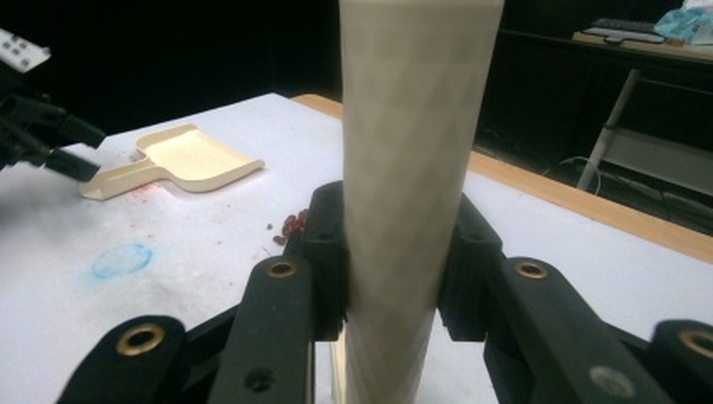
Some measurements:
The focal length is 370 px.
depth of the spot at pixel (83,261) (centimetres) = 33.1
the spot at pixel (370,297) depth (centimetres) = 8.1
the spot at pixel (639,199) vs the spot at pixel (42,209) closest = spot at pixel (42,209)
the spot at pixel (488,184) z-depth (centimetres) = 46.7
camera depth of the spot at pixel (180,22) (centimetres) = 112.3
